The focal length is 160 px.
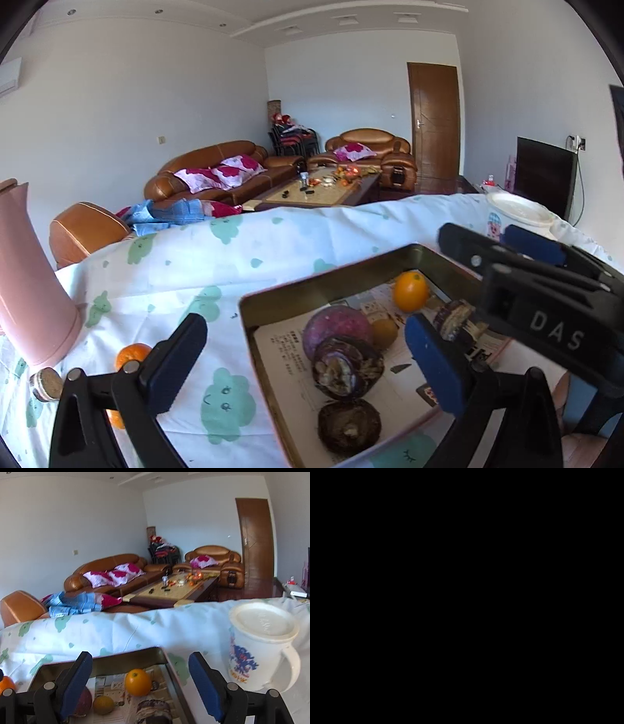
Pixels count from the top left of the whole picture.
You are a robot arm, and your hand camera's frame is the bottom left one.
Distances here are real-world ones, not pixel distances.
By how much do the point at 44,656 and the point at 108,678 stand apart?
17.0cm

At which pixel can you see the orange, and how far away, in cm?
[138, 681], 17.3 cm

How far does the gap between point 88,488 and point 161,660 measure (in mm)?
3745

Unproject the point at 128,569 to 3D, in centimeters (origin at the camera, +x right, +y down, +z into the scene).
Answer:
(-49.7, -55.8, 298.5)

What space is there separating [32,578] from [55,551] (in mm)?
635

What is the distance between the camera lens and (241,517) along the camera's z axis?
3.183 meters

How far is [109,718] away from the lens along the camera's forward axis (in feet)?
0.485

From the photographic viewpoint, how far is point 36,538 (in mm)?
1904

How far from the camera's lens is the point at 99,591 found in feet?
6.568

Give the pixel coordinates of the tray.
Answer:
(102, 661)

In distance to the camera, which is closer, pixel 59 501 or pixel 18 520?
pixel 18 520

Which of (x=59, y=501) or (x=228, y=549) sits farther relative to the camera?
(x=228, y=549)

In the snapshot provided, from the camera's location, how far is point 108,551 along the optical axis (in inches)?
128.33

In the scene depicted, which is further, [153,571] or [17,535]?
[153,571]

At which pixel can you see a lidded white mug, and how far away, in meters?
(261,648), 0.133 meters

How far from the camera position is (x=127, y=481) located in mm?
3169

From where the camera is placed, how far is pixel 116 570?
9.199 feet

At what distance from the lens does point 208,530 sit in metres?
3.689

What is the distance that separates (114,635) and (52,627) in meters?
0.160

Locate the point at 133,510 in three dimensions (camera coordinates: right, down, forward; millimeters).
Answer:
(-536, -2425, 3872)
